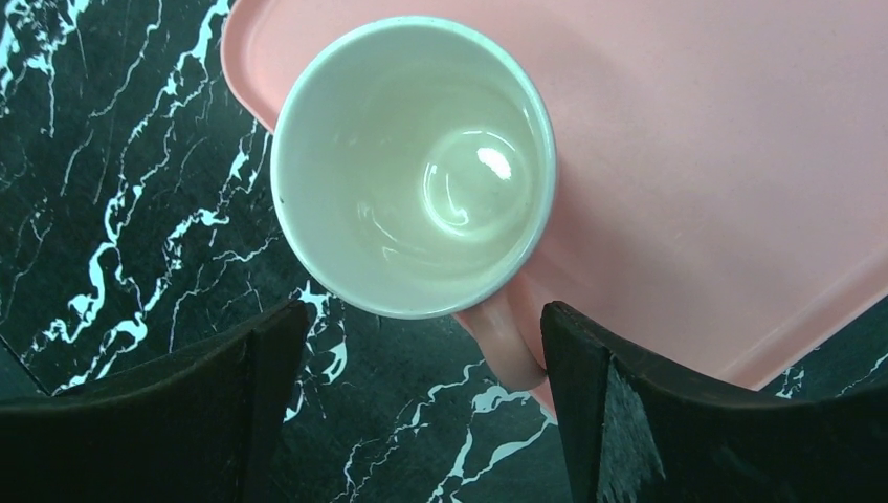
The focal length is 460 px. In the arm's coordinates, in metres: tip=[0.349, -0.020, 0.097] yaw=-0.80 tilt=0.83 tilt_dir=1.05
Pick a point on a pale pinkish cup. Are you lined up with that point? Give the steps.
Pale pinkish cup: pixel (415, 162)
Going straight down, the gripper lands at: (474, 277)
Error right in the picture ~ -0.011 m
Error up in the picture ~ 0.051 m
Picture right, in the arm's axes = (cos(yaw), sin(yaw)) = (cos(-0.80), sin(-0.80)) = (0.697, -0.717)
Picture up, in the arm's axes = (-sin(yaw), cos(yaw)) = (0.717, 0.697)
Move = error right * picture right + error up * picture up = -0.011 * (0.697, -0.717) + 0.051 * (0.717, 0.697) = (0.029, 0.043) m
Goal = tip + move = (0.349, -0.020) + (0.029, 0.043) = (0.378, 0.023) m
Distance to move = sqrt(0.029**2 + 0.043**2) = 0.052 m
Lined up (within 0.02 m)? 0.052 >= 0.02, so no
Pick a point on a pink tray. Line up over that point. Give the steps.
Pink tray: pixel (716, 96)
Going straight down, the gripper lands at: (474, 277)
Error right in the picture ~ 0.105 m
Error up in the picture ~ 0.079 m
Picture right, in the arm's axes = (cos(yaw), sin(yaw)) = (cos(-0.80), sin(-0.80)) = (0.697, -0.717)
Picture up, in the arm's axes = (-sin(yaw), cos(yaw)) = (0.717, 0.697)
Move = error right * picture right + error up * picture up = 0.105 * (0.697, -0.717) + 0.079 * (0.717, 0.697) = (0.130, -0.020) m
Goal = tip + move = (0.349, -0.020) + (0.130, -0.020) = (0.479, -0.040) m
Distance to move = sqrt(0.130**2 + (-0.020)**2) = 0.132 m
Lined up to begin with (within 0.02 m)? 0.132 >= 0.02, so no
